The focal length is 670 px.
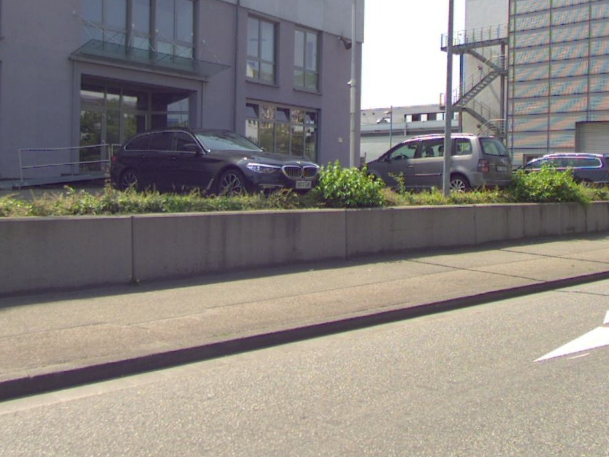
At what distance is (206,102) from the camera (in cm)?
2386

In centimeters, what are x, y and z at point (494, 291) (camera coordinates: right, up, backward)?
(248, -79, -915)

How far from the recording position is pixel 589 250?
554 inches

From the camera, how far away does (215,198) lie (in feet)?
32.4

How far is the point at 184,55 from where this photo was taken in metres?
21.3

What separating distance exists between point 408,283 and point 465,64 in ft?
155

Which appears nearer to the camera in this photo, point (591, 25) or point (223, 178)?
point (223, 178)

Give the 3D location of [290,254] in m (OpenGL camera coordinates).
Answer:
(-0.23, -0.38, -10.24)

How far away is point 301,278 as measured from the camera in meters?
9.16

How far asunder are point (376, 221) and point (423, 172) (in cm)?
586

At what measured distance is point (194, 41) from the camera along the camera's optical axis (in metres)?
23.4

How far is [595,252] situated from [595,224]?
5257 millimetres

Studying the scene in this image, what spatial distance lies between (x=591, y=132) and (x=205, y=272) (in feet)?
132

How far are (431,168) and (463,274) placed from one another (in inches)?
288

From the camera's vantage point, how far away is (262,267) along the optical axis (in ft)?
32.0

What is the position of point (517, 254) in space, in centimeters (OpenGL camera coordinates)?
(398, -44, -1303)

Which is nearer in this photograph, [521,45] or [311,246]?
[311,246]

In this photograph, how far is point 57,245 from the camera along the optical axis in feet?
24.5

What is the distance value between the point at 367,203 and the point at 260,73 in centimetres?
1544

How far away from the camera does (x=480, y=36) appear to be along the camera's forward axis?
53.3 meters

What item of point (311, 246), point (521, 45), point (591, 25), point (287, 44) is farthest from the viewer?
point (521, 45)

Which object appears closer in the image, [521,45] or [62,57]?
[62,57]

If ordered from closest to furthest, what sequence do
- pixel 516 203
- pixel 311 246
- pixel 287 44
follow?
1. pixel 311 246
2. pixel 516 203
3. pixel 287 44
